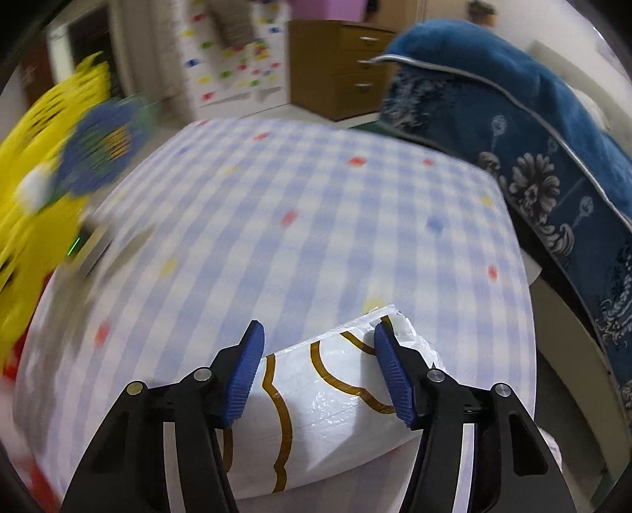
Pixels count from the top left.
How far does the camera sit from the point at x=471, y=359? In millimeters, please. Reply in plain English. The depth of the point at x=471, y=359 is 118 mm.
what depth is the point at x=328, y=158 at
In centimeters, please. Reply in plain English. From the lens, the point at x=328, y=158 is about 21.6 cm away.
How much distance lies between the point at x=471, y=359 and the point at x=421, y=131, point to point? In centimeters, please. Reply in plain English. In the real scene, the point at x=471, y=359 and the point at x=421, y=131 are separated by 40.4 cm, point to point.
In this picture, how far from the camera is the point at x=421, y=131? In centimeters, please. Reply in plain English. The range from the camera to the point at x=421, y=131 is 36.6 cm.
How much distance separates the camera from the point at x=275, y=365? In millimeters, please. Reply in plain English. From the viewpoint of this photo, the point at x=275, y=365 is 110 mm away.
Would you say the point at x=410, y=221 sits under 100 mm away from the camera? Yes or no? no
